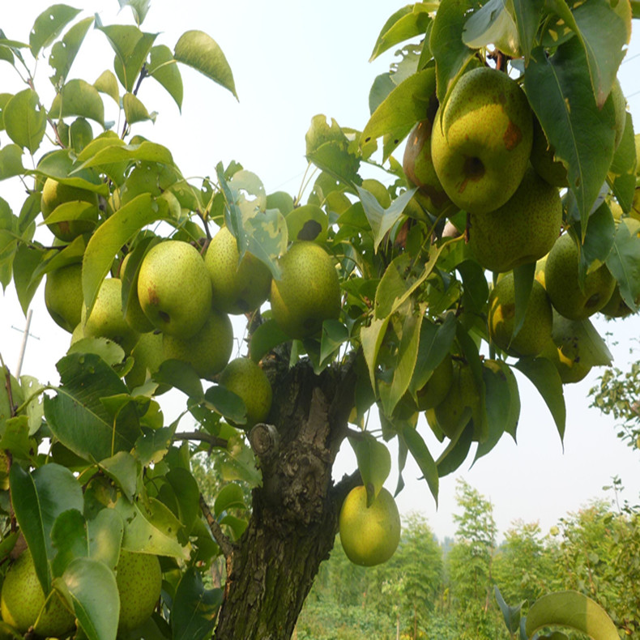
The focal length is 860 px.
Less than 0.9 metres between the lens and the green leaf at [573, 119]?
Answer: Yes.
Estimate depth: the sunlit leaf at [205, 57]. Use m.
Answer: 0.755 metres.
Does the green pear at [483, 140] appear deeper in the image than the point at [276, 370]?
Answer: No.
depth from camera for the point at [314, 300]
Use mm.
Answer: 716 millimetres.
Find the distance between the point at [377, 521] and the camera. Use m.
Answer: 0.795 metres.
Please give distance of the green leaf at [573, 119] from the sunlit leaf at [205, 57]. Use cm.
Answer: 36.3 centimetres.
